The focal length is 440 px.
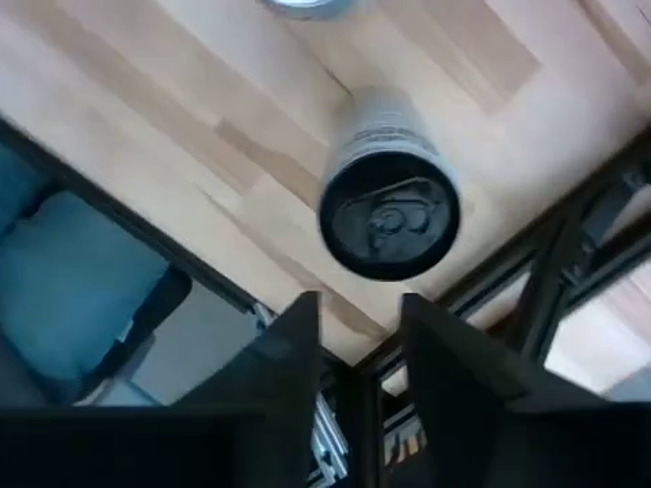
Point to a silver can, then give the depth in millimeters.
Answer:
(383, 204), 174 millimeters

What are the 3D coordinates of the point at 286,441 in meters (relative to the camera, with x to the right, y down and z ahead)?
(-0.006, 0.029, 0.066)

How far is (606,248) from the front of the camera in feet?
1.083

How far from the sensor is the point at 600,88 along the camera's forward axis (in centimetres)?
28.4

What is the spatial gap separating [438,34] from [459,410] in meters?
0.265

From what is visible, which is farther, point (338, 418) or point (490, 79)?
point (338, 418)

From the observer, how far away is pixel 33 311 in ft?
1.445

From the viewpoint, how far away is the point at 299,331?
8.2 cm

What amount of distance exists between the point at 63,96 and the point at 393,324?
0.316 meters

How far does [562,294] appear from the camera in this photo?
28.4 cm

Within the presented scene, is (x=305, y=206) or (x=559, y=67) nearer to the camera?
(x=559, y=67)

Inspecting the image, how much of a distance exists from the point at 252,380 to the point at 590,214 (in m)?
0.298

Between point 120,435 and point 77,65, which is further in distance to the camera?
point 77,65

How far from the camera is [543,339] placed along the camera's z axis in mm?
273

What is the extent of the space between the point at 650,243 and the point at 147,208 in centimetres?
38.4

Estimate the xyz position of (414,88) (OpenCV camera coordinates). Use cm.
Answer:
(6.0, -10.4, 29.4)

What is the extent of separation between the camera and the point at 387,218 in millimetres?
177

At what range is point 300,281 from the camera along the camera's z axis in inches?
14.92
